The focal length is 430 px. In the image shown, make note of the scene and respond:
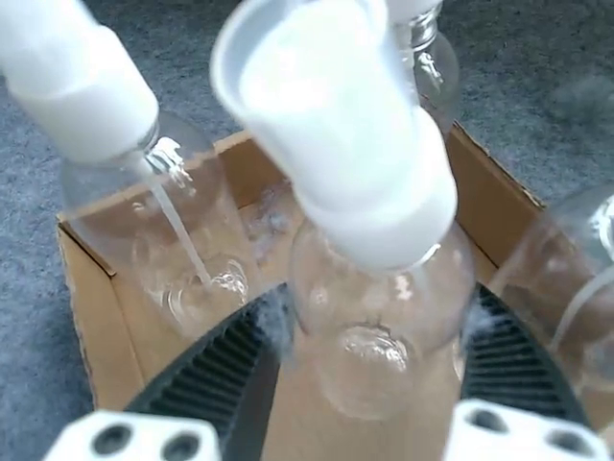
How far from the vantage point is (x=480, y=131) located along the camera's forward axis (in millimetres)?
236

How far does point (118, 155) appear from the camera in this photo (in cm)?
9.7

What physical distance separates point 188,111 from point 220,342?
189 mm

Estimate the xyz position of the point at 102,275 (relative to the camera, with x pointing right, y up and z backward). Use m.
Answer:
(-0.088, -0.020, -0.188)

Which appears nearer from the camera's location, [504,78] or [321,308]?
[321,308]

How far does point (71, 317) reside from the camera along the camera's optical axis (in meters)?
0.19

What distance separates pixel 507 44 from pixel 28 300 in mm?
302

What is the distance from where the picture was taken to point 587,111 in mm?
238

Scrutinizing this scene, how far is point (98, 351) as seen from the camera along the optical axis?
14.7 cm

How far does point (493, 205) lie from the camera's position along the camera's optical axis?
0.581ft

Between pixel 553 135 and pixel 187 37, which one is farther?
pixel 187 37

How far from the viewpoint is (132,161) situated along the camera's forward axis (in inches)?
3.96

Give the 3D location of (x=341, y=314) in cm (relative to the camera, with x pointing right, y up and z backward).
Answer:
(0.8, -2.0, -10.1)

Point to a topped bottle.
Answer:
[374,241]

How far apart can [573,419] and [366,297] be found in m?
0.04

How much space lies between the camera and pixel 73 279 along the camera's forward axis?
157 mm

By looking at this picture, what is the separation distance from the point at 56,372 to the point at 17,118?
0.552 ft

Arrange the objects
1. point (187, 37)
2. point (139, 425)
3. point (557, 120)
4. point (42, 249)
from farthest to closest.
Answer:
point (187, 37)
point (557, 120)
point (42, 249)
point (139, 425)
